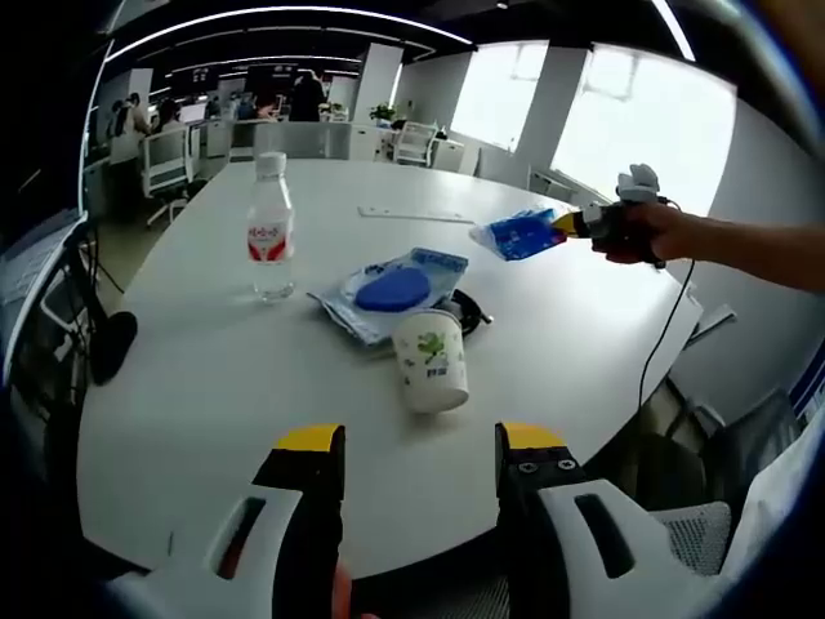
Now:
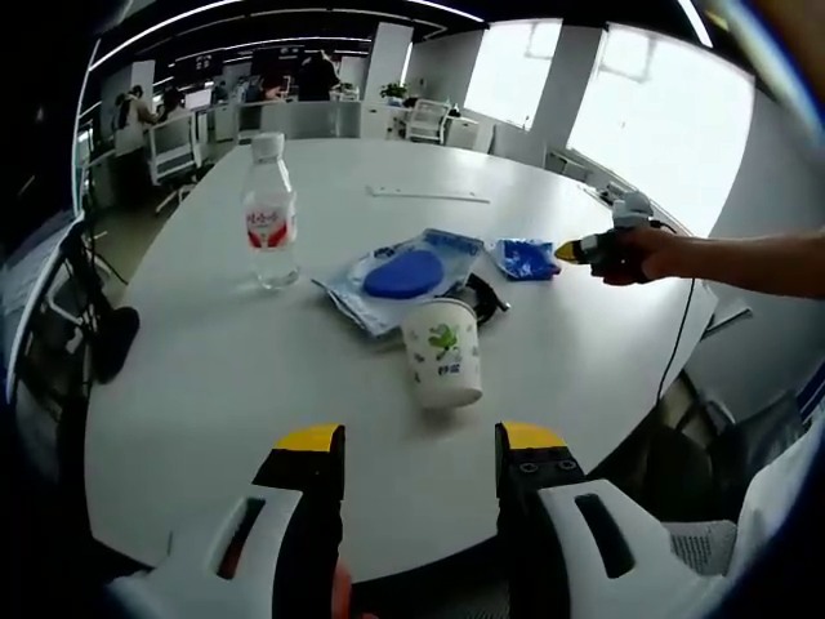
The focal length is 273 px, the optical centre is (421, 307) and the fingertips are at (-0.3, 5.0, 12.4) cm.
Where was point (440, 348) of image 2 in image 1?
[428, 354]
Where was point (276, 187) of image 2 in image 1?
[277, 204]
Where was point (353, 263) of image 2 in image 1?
[346, 279]
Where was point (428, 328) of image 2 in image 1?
[417, 335]
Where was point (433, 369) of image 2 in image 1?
[423, 372]
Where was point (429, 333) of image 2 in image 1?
[418, 340]
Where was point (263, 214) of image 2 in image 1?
[264, 228]
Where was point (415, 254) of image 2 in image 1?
[404, 271]
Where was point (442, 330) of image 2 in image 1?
[430, 338]
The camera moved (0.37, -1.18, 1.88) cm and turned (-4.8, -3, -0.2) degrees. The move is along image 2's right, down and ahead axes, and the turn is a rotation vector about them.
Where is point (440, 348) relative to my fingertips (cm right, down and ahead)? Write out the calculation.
Match in image 1: (428, 354)
Lens distortion: small
With the camera's turn undone = (428, 354) rotated by (4.8, 3, 0.2) degrees = (442, 331)
Shift in y = 331 - 348 = -17 px
Pixels from centre = 331 - 307 = 24 px
Depth = (focal length * move down - pixels from centre * move ahead) / shift = (273 * (-1.18) - 24 * 1.88) / (-17) = (-322.14 - 45.12) / (-17) = -367.26 / (-17) = 21.6 cm
Right of the camera = (x - centre x) * depth / focal length = (440 - 421) * 21.6 / 273 = 1.5 cm
Down from the camera = (y - centre y) * depth / focal length = (348 - 307) * 21.6 / 273 = 3.2 cm
From the fingertips = (right, down, depth) - fingertips = (1.5, 3.2, 21.6) - (-0.3, 5.0, 12.4) = (1.8, -1.8, 9.2) cm
Between the fingers? no
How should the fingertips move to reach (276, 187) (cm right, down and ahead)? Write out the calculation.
Match in image 1: (277, 204)
Lens distortion: too large to triangulate
Depth by eye: about 20.7 cm
Right of the camera: about -13.3 cm
Down from the camera: about -11.0 cm
From the fingertips = (right, down, depth) - fingertips = (-13.3, -11.0, 20.7) - (-0.3, 5.0, 12.4) = (-13.0, -16.0, 8.3) cm
Between the fingers? no
